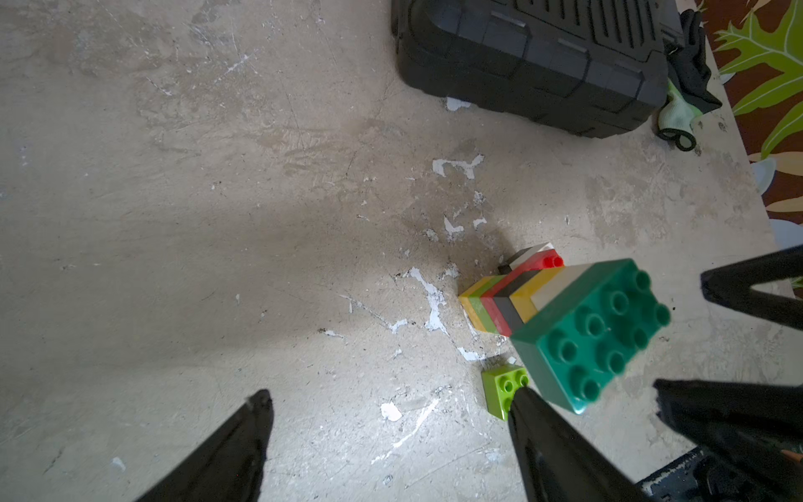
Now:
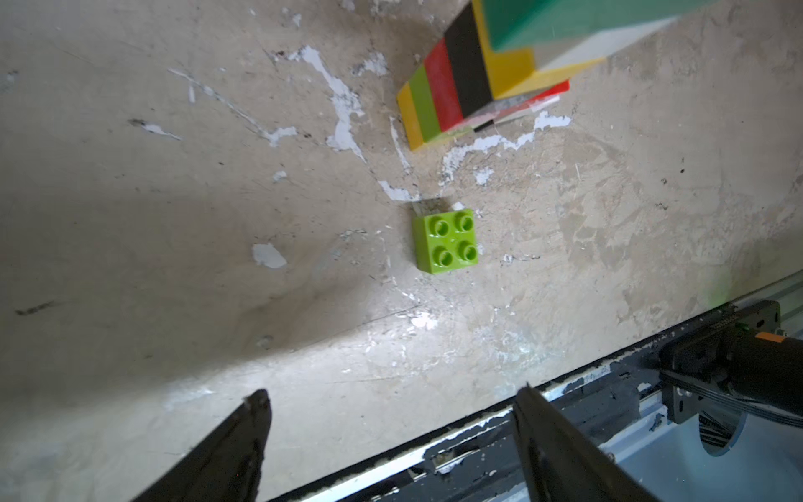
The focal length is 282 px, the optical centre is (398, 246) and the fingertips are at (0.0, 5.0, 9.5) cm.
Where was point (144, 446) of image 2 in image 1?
out of view
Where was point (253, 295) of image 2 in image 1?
[381, 443]
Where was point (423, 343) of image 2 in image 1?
[497, 475]
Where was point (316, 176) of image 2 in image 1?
[419, 350]
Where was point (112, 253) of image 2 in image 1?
[301, 419]
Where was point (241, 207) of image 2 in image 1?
[375, 378]
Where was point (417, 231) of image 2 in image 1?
[486, 383]
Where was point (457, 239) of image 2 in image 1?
[516, 390]
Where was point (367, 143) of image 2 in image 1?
[449, 322]
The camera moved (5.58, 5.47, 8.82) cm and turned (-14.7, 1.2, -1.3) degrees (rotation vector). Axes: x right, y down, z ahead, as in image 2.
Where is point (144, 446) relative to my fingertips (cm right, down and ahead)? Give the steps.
In image 1: out of view, so can't triangulate
Estimated depth ≈ 13.6 cm
Right of the camera ≈ -12.3 cm
Down from the camera ≈ 9.1 cm
Offset = (right, down, depth) − fingertips = (-12.3, 9.1, 13.6) − (0.0, 5.0, 9.5) = (-12.3, 4.1, 4.1) cm
If I closed now, would that point be between the fingertips? no
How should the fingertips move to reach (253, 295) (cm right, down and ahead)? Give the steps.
In image 1: (381, 443)
Lens distortion: small
Without the rotation = (381, 443) rotated by (14.7, -1.2, 1.3) degrees = (374, 350)
Shift in x = 374 − 253 = 121 px
Pixels from centre = 374 − 398 = -24 px
Depth = (focal length × move right − pixels from centre × move ahead) / shift = (282 × 5.58 − (-24) × 8.82) / 121 = (1573.56 − (-211.68)) / 121 = 1785.24 / 121 = 14.8 cm
Right of the camera ≈ -7.7 cm
Down from the camera ≈ 2.4 cm
Offset = (right, down, depth) − fingertips = (-7.7, 2.4, 14.8) − (0.0, 5.0, 9.5) = (-7.7, -2.6, 5.3) cm
If I closed now, would that point be between the fingertips? no
